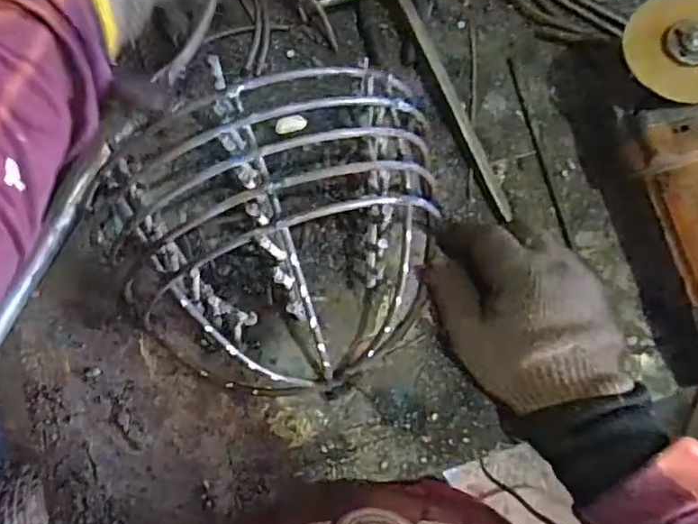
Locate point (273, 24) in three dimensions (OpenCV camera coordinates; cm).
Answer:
(-6.2, -19.4, 45.4)

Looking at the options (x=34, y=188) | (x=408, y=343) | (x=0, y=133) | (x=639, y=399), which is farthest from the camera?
(x=408, y=343)

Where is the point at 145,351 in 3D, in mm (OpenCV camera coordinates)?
(-144, 63, 398)

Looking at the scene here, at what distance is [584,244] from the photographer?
444 mm

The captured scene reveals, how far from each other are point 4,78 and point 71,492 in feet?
0.895

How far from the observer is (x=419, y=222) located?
0.443 m

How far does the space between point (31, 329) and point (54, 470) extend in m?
0.096

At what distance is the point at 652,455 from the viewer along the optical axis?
336 mm

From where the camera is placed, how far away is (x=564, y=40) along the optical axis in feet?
1.513

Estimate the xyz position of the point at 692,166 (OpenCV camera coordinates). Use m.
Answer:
(0.208, -0.061, 0.384)

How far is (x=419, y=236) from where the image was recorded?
438mm

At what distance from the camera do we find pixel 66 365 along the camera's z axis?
15.30 inches

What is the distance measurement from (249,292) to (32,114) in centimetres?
19.9

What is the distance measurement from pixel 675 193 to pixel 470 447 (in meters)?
0.207

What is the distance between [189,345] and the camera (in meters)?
0.404

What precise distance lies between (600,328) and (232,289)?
0.237m

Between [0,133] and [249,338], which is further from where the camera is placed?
[249,338]

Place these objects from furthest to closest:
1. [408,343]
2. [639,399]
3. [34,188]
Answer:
1. [408,343]
2. [639,399]
3. [34,188]

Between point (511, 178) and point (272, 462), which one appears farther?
point (511, 178)

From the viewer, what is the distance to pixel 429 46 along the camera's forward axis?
1.444 ft

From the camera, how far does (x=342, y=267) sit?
0.426m

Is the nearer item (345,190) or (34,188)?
(34,188)

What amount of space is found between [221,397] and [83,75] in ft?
0.757
